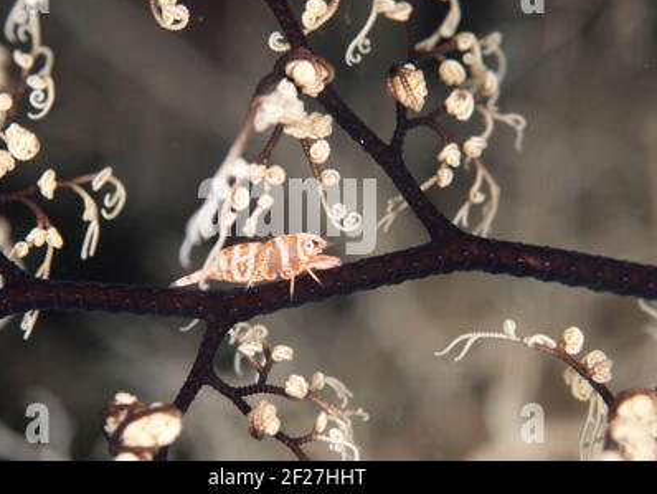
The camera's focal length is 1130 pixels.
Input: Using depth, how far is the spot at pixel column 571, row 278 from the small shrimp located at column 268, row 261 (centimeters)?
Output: 2.7cm
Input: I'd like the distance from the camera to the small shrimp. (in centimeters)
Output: 10.1cm
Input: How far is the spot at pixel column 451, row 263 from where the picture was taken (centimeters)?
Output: 10.1cm
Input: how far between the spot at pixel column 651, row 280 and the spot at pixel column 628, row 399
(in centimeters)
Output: 1.3cm
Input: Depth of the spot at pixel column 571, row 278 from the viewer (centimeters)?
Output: 10.0cm
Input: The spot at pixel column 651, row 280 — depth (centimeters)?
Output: 10.1cm
